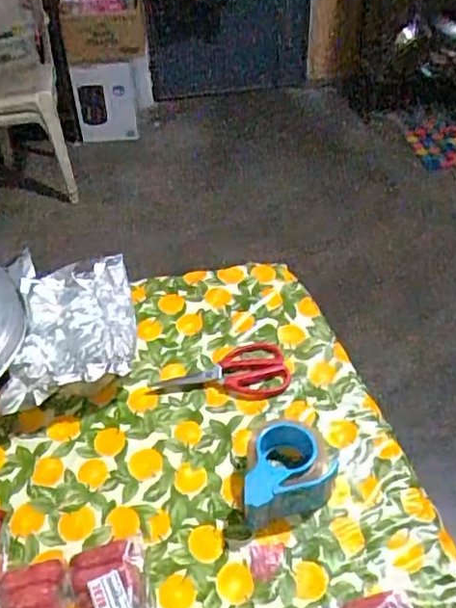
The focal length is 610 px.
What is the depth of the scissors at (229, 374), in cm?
96.1
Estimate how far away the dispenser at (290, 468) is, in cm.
81.0
